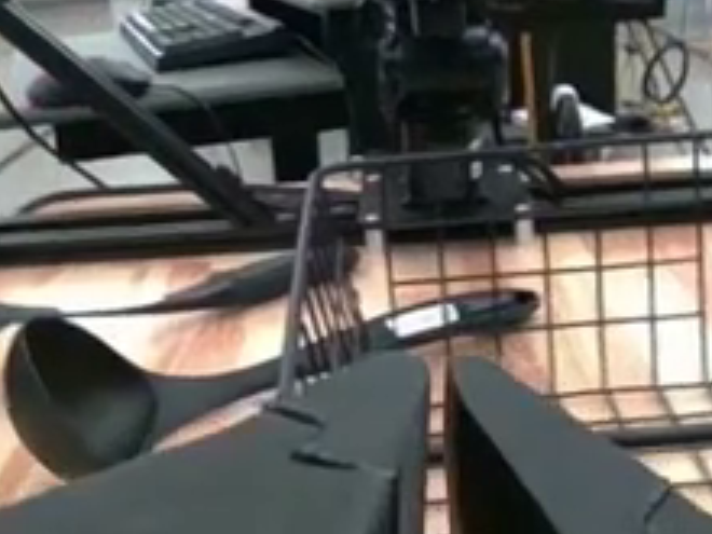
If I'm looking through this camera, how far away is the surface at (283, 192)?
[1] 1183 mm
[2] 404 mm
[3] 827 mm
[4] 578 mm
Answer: [3] 827 mm
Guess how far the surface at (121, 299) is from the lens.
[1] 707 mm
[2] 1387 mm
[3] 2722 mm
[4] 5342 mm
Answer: [1] 707 mm
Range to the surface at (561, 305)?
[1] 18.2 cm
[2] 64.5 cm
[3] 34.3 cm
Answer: [2] 64.5 cm
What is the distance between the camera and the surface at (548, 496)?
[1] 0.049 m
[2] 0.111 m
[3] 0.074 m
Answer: [3] 0.074 m
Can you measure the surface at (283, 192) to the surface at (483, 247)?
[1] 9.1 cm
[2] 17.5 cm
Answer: [2] 17.5 cm
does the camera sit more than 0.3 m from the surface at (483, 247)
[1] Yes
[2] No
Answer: [1] Yes
